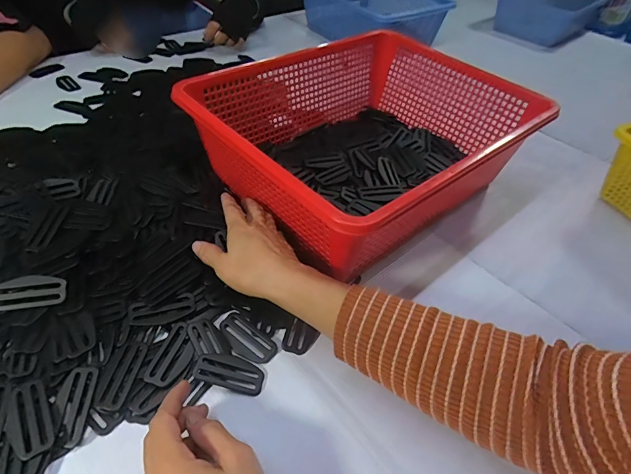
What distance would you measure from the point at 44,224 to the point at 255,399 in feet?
0.935

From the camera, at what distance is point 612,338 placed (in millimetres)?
414

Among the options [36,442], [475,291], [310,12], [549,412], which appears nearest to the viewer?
[549,412]

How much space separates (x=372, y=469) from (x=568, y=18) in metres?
1.467

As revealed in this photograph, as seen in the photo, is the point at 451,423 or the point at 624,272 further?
the point at 624,272

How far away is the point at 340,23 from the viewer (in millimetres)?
860

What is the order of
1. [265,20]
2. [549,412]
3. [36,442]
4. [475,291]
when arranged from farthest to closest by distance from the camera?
[265,20]
[475,291]
[36,442]
[549,412]

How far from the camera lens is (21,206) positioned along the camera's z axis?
41.0 centimetres

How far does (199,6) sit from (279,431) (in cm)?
112.4

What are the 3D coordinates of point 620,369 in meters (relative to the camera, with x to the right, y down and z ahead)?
(0.179, 0.078, 0.227)

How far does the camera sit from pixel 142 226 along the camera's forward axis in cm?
42.5

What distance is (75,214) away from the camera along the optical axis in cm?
41.6

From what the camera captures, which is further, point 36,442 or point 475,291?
point 475,291

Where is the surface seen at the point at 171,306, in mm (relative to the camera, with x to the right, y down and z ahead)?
(-137, 66, 370)

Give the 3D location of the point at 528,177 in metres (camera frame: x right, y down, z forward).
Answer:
(0.324, -0.090, 0.587)

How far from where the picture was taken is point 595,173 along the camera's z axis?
24.39 inches

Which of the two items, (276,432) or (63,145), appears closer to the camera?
(276,432)

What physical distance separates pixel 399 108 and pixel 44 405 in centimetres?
59.8

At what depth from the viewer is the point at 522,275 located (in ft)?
1.491

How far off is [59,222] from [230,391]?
25.4 cm

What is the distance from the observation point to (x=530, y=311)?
0.427 metres

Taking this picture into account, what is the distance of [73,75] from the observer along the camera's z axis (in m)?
0.699

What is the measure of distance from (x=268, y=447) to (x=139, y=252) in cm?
22.6
